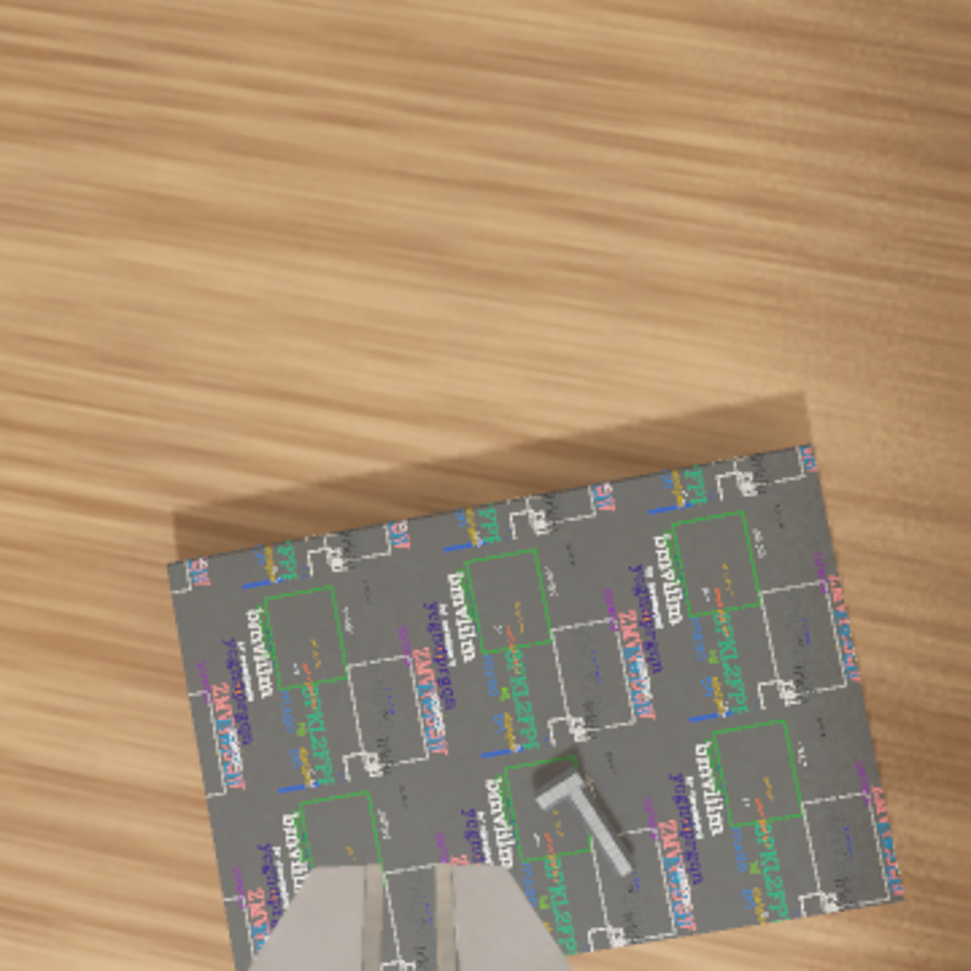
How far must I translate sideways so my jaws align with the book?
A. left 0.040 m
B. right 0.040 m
B.

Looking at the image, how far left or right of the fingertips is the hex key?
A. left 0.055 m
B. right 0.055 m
B.

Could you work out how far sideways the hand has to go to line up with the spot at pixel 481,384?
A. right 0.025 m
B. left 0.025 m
A.

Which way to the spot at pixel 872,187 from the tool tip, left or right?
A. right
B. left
A.

